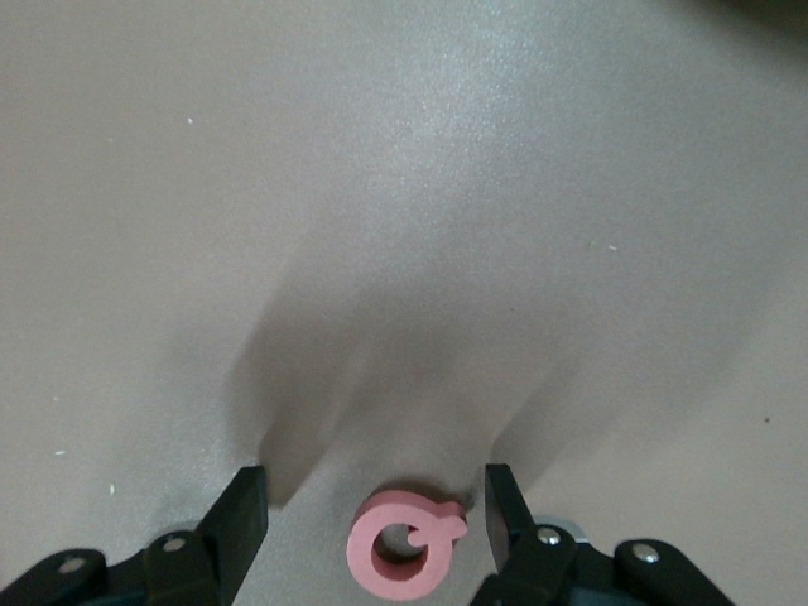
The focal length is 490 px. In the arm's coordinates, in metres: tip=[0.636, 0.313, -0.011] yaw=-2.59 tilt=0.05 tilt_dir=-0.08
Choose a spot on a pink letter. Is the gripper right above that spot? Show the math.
Pink letter: pixel (400, 556)
Going straight down, the gripper lands at: (374, 482)
Error right in the image ≈ 0.009 m
Error up in the image ≈ -0.022 m
Image right, in the arm's axes = (cos(yaw), sin(yaw)) = (cos(-2.59), sin(-2.59)) = (-0.852, -0.524)
Image up, in the arm's axes = (-sin(yaw), cos(yaw)) = (0.524, -0.852)
Move = error right · image right + error up · image up = 0.009 · (-0.852, -0.524) + (-0.022) · (0.524, -0.852) = (-0.019, 0.014) m
New position = tip + move = (0.636, 0.313) + (-0.019, 0.014) = (0.617, 0.327) m
Distance to move = √((-0.019)² + 0.014²) = 0.024 m
Lined up (within 0.02 m)? 0.024 ≥ 0.02, so no
